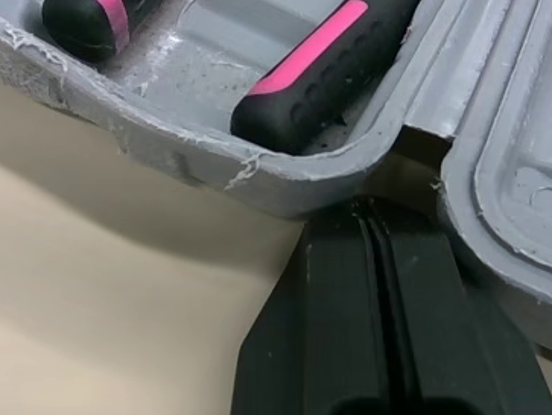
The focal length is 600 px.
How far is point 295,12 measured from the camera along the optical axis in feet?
0.335

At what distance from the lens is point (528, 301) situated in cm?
7.0

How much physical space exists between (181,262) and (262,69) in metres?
0.035

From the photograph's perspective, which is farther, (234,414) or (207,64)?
(207,64)

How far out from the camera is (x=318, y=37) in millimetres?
88

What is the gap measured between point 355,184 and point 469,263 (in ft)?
0.056

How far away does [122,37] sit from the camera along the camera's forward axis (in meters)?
0.095

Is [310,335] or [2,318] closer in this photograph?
[310,335]

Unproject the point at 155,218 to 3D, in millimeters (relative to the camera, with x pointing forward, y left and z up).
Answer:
(98, 20, -2)

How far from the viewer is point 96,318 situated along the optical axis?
9.3 cm

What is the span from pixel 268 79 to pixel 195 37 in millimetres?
26

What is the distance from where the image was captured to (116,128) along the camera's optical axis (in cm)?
8.6

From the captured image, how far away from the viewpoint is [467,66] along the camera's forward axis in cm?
8.2

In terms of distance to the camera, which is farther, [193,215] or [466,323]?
[193,215]

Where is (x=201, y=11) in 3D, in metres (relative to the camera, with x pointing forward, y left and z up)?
(0.106, 0.014, 0.035)

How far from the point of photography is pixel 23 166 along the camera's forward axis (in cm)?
10.2

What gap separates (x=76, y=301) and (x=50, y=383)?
0.012 m

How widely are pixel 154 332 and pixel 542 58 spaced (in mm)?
71

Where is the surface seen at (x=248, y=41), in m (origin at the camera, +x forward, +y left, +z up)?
(0.104, 0.005, 0.029)

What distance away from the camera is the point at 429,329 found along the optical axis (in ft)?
0.199

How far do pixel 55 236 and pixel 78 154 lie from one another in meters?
0.014
